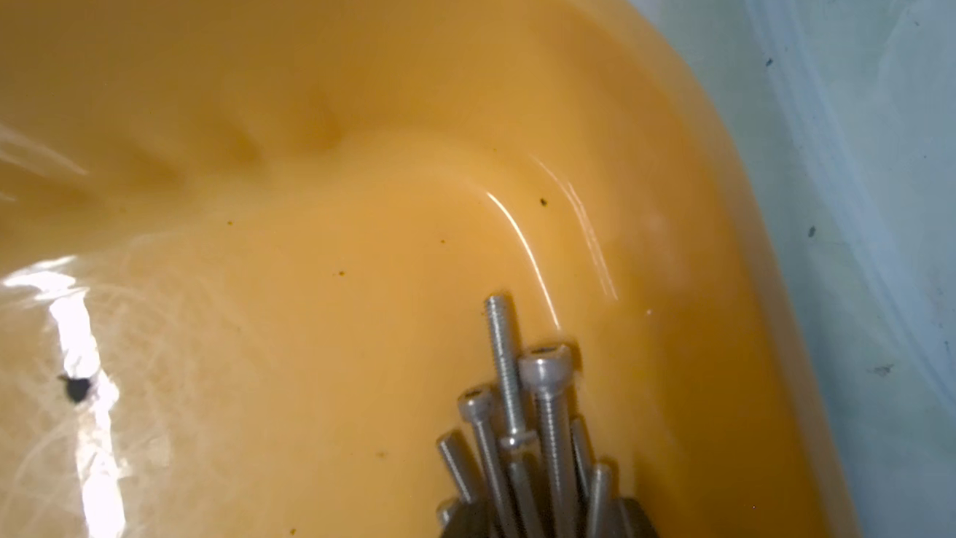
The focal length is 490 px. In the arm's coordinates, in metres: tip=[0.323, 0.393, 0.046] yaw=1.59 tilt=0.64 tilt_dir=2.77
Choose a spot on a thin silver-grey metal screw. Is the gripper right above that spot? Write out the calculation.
Thin silver-grey metal screw: at (476, 402)
Where the gripper would land: (512, 483)
Gap right in the image ≈ -0.009 m
Gap up in the image ≈ 0.017 m
Image right, in the arm's axes = (cos(yaw), sin(yaw)) = (cos(1.59), sin(1.59)) = (-0.019, 1.000)
Image up, in the arm's axes = (-sin(yaw), cos(yaw)) = (-1.000, -0.019)
Move = gap right × image right + gap up × image up = -0.009 × (-0.019, 1.000) + 0.017 × (-1.000, -0.019) = (-0.017, -0.009) m
Target = tip + move = (0.323, 0.393) + (-0.017, -0.009) = (0.306, 0.384) m
Distance to move = √((-0.017)² + (-0.009)²) = 0.019 m
Lined up (within 0.02 m)? 0.019 < 0.02, so yes
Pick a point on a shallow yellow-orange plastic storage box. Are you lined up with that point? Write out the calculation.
Shallow yellow-orange plastic storage box: at (209, 143)
Where the gripper would land: (512, 483)
Gap right in the image ≈ -0.065 m
Gap up in the image ≈ 0.068 m
Image right, in the arm's axes = (cos(yaw), sin(yaw)) = (cos(1.59), sin(1.59)) = (-0.019, 1.000)
Image up, in the arm's axes = (-sin(yaw), cos(yaw)) = (-1.000, -0.019)
Move = gap right × image right + gap up × image up = -0.065 × (-0.019, 1.000) + 0.068 × (-1.000, -0.019) = (-0.067, -0.066) m
Target = tip + move = (0.323, 0.393) + (-0.067, -0.066) = (0.256, 0.327) m
Distance to move = √((-0.067)² + (-0.066)²) = 0.094 m
Lined up (within 0.02 m)? 0.094 ≥ 0.02, so no
